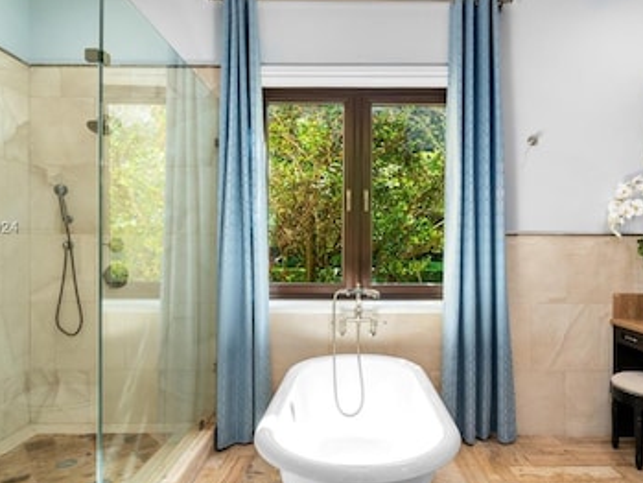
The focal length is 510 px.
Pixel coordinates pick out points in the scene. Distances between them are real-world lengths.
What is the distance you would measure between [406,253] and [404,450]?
1233 mm

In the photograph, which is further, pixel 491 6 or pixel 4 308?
pixel 491 6

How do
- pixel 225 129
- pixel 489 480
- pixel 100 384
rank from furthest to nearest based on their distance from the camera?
pixel 225 129 > pixel 489 480 > pixel 100 384

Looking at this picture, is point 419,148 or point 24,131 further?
point 419,148

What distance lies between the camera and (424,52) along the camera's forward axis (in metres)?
2.99

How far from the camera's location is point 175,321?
2621mm

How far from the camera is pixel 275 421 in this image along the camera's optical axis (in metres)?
1.91

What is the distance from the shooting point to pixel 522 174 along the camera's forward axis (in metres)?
2.94

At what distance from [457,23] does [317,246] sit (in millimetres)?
1575

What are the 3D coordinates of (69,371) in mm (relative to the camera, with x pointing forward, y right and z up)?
(2023, -928, -483)

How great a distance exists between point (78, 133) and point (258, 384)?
5.49 ft

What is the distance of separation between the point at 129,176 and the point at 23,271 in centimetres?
53

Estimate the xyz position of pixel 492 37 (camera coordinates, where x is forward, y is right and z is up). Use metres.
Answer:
(2.84, 1.01, 1.19)

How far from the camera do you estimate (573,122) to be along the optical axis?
2.92m

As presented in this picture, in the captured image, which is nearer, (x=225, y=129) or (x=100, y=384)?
(x=100, y=384)

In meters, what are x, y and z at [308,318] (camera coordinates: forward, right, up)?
(3.08, -0.06, -0.46)

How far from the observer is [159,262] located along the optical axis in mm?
2423

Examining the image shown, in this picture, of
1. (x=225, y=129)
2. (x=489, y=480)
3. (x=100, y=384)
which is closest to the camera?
(x=100, y=384)

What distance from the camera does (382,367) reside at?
8.89ft

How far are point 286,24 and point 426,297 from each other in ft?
6.16

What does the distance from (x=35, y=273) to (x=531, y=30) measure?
2873 millimetres

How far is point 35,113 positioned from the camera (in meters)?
2.03

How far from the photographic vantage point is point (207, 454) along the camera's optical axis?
287 centimetres
